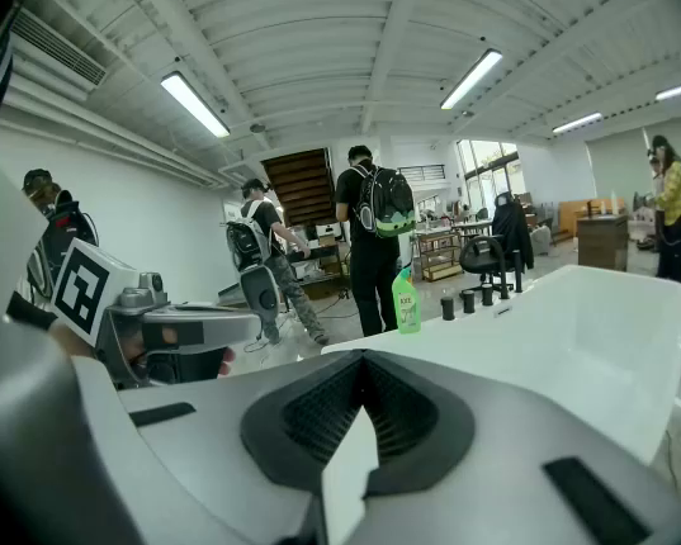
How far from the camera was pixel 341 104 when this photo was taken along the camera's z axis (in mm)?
2005

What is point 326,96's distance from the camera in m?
1.969

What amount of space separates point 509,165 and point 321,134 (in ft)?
15.900

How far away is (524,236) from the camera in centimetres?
126.2

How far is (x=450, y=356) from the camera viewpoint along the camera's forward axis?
0.487 meters

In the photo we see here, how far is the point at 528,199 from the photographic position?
10.959 feet

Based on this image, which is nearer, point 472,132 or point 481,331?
point 481,331

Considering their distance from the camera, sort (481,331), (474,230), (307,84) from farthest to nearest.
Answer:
1. (474,230)
2. (307,84)
3. (481,331)

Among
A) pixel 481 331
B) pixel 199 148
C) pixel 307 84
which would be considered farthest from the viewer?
pixel 199 148

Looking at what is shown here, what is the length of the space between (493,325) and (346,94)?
2974 mm

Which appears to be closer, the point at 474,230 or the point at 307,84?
the point at 307,84

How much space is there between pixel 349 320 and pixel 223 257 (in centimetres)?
324.8

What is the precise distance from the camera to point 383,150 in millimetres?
2913

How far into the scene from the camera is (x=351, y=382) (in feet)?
0.306

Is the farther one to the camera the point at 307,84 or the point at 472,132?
the point at 472,132

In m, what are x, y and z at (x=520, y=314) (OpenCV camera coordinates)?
(0.661, 0.173, 0.531)

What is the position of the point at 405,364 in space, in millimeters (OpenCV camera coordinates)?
(30, 44, 84)

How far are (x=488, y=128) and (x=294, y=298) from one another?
4.982m

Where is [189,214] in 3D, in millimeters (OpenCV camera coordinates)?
(-2692, -962, 2891)

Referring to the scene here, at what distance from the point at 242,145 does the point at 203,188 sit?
1268mm

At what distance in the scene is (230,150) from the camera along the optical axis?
105.78 inches

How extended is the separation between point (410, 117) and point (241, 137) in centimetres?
287.1

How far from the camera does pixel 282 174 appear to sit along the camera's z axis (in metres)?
3.530
